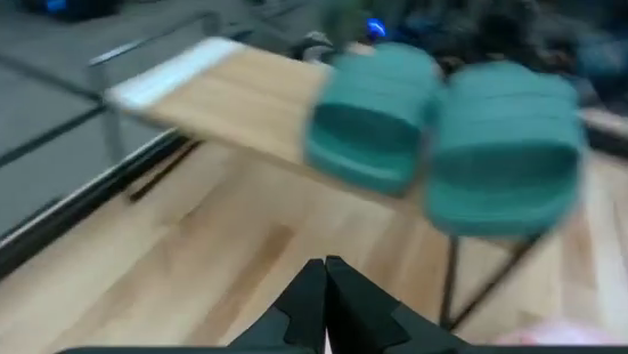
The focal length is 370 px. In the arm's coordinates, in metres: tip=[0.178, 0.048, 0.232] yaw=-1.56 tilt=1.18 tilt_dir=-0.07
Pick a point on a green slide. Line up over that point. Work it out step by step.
Green slide: at (508, 143)
Going straight down, the gripper lands: below the picture
Gap right in the picture ≈ 0.152 m
Gap up in the picture ≈ 0.151 m
Picture right, in the arm's axes = (cos(yaw), sin(yaw)) = (cos(-1.56), sin(-1.56)) = (0.011, -1.000)
Picture up, in the arm's axes = (-sin(yaw), cos(yaw)) = (1.000, 0.011)
Move = gap right · picture right + gap up · picture up = 0.152 · (0.011, -1.000) + 0.151 · (1.000, 0.011) = (0.153, -0.150) m
Goal = tip + move = (0.178, 0.048) + (0.153, -0.150) = (0.331, -0.102) m
Length of the move = √(0.153² + (-0.150)²) = 0.214 m
Already lined up (within 0.02 m)? 0.214 ≥ 0.02, so no
